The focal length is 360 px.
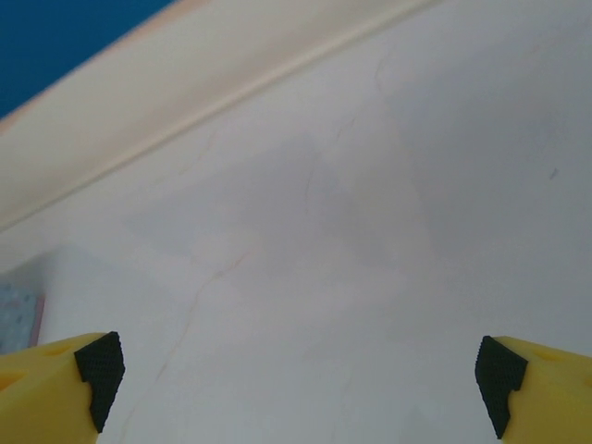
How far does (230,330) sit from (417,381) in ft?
0.528

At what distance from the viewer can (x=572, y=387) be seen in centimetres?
6.6

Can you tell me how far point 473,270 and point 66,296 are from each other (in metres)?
0.464

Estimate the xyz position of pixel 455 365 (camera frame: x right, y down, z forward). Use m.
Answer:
(0.103, 0.092, 0.231)

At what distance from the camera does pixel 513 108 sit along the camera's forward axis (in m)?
0.294

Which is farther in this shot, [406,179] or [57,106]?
[57,106]

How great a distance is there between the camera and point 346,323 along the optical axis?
27.7cm

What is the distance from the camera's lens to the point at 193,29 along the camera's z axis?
0.423m

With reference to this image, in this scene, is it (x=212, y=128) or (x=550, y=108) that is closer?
(x=550, y=108)

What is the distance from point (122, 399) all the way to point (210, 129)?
324 millimetres

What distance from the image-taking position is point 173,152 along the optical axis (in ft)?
1.622

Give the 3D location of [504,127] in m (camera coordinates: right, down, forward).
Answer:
(0.170, -0.077, 0.291)

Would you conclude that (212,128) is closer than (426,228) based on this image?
No

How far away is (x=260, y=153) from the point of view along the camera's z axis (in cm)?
41.1

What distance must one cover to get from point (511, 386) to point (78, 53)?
51.9cm

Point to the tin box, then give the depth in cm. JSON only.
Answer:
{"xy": [18, 309], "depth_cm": 44.8}

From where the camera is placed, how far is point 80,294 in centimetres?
44.3

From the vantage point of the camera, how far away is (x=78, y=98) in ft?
1.556
